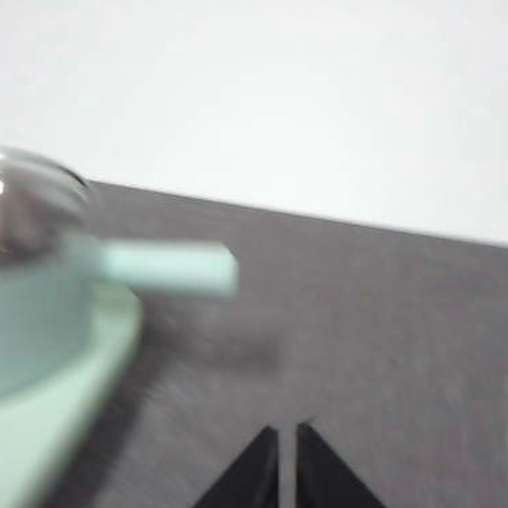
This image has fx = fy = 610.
Prompt: Estimate the stubby rounded side handle's real width, not how big it looks in the image.
Response: 31 mm

Prompt: What's the distance from my viewpoint to the stubby rounded side handle?
Response: 357 mm

Prompt: Roughly how long would you say the stubby rounded side handle is?
Response: 79 mm

